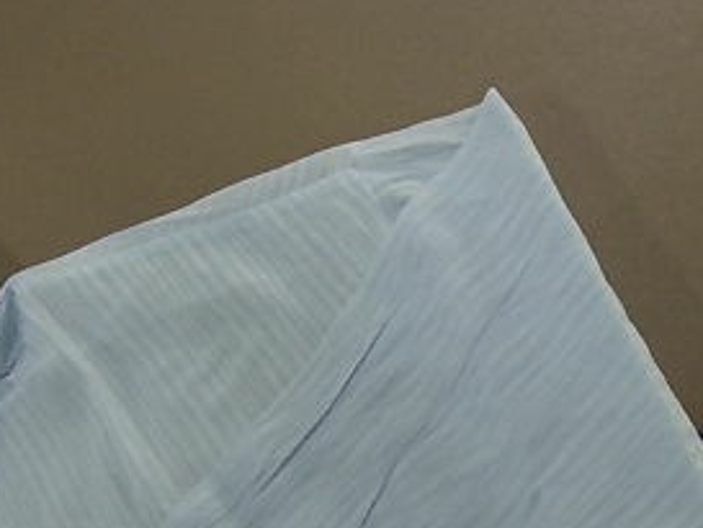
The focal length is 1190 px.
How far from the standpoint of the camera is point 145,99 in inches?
19.29

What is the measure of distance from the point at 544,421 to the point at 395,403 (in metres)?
0.056

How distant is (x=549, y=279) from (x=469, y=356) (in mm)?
37

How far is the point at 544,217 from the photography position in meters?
0.383

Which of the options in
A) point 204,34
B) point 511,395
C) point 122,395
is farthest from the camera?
point 204,34

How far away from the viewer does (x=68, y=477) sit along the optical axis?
449 mm

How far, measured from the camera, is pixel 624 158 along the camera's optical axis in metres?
0.387

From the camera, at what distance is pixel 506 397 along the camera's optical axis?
0.374 meters

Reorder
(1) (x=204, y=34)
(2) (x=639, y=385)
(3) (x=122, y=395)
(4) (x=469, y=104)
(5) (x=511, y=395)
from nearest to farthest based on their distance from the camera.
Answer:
(2) (x=639, y=385) → (5) (x=511, y=395) → (4) (x=469, y=104) → (3) (x=122, y=395) → (1) (x=204, y=34)

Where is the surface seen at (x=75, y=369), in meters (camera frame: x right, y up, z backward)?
(-0.102, -0.040, -0.462)

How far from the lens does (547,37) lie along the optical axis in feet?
1.361

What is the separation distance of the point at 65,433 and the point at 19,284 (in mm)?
66

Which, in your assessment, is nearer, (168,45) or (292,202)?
(292,202)

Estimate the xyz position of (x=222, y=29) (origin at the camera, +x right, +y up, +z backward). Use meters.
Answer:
(-0.050, 0.092, -0.483)

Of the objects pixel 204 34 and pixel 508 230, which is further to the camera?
pixel 204 34

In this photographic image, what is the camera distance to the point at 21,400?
46.9cm

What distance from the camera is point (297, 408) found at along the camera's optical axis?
41.3 centimetres

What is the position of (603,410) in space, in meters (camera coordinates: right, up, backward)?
(0.076, -0.044, -0.352)

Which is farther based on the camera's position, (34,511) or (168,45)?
(168,45)

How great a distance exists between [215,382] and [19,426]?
8.6 centimetres

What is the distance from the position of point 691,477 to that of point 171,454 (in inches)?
7.42

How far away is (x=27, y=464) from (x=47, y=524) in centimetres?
2.6

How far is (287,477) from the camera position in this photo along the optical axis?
406 mm
